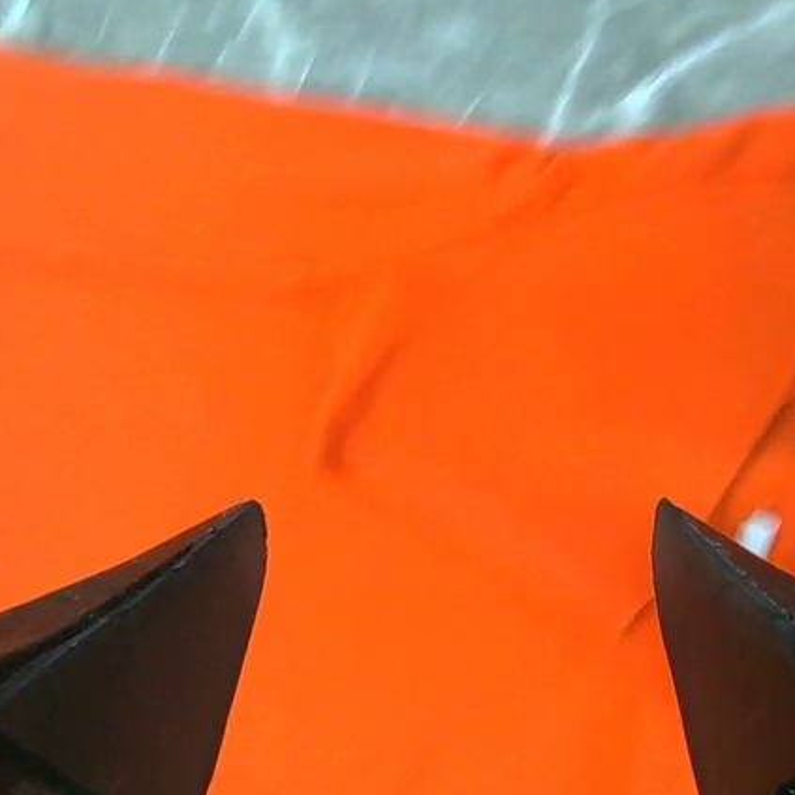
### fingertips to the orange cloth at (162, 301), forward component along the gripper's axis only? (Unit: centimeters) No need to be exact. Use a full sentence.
The fingertips would come level with the orange cloth at (162, 301) after a forward move of 16cm.

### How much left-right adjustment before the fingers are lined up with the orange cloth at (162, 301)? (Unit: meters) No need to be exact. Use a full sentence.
With respect to the gripper tips, the lateral displacement of the orange cloth at (162, 301) is 0.13m to the left.

